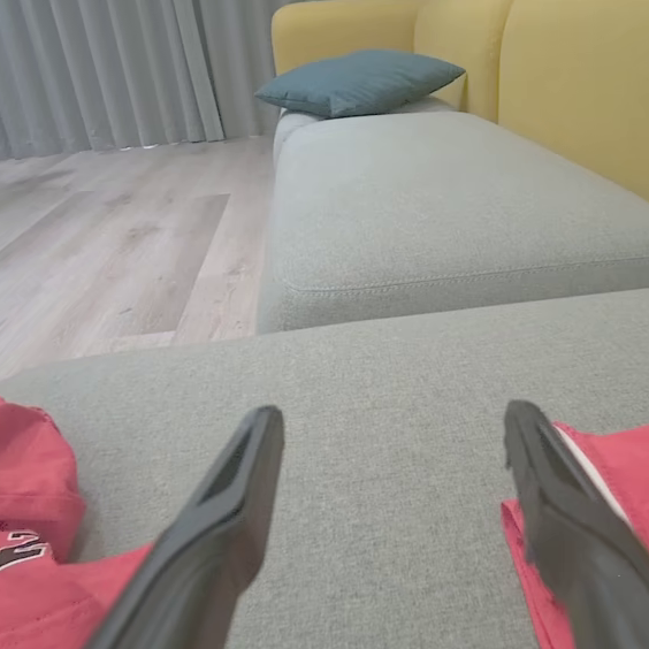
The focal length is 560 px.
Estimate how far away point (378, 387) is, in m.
0.371
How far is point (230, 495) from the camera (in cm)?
8.0
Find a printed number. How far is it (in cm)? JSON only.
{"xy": [31, 547], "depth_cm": 21.9}
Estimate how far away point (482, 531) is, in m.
0.261
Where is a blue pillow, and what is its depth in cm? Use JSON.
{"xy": [353, 84], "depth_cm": 158.2}
